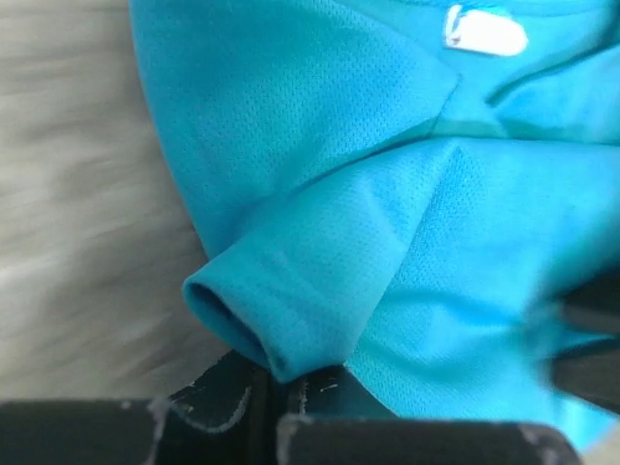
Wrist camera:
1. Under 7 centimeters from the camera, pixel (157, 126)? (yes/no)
no
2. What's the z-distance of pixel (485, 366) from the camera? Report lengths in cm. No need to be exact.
19 centimeters
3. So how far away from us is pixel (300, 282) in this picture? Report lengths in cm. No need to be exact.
12 centimeters
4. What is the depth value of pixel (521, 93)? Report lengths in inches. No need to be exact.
7 inches
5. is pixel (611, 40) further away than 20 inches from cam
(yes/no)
no
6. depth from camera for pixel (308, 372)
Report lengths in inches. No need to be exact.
4 inches
